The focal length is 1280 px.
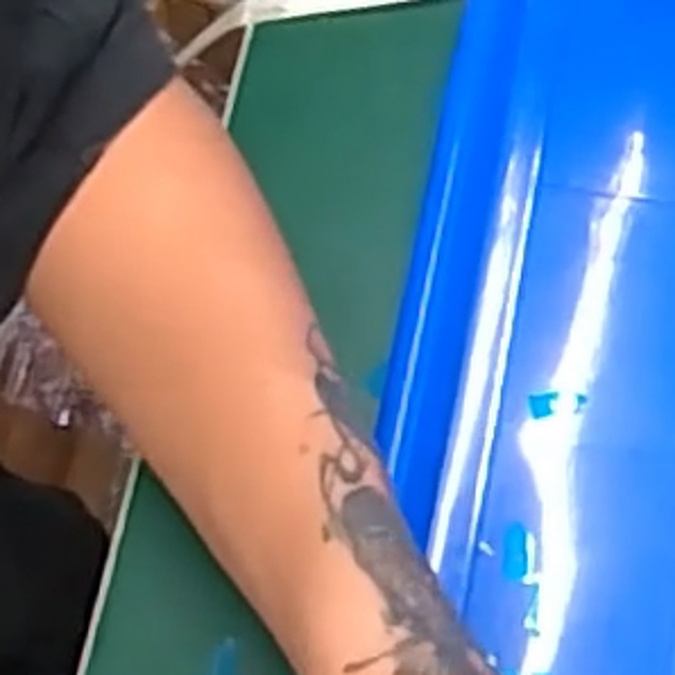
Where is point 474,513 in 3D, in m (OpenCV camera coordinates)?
(0.041, 0.052, 0.386)

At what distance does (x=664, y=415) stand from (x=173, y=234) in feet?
0.531

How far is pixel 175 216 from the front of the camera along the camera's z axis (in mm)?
353

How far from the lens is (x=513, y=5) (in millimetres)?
457

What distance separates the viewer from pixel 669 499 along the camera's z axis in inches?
15.34

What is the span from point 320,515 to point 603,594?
12.0 cm

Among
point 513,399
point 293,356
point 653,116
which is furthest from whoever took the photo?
point 653,116

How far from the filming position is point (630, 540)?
0.387 m

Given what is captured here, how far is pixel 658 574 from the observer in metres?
0.383

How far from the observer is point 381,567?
29.5 centimetres

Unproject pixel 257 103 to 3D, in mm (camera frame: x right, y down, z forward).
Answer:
(-30, -87, 474)

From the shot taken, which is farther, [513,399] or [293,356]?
[513,399]

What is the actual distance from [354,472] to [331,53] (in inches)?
8.16

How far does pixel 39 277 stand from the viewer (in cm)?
37.9

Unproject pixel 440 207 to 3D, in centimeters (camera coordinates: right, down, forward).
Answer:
(3.6, -4.5, 44.4)

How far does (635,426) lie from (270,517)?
0.455ft

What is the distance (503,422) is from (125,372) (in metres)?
0.116

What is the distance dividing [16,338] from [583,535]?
63.8 cm

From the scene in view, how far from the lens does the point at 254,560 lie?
1.026ft

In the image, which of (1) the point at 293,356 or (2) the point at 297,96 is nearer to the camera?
(1) the point at 293,356

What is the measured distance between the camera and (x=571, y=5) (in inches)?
17.95

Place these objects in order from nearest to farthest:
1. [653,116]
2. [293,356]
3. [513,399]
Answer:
[293,356] → [513,399] → [653,116]
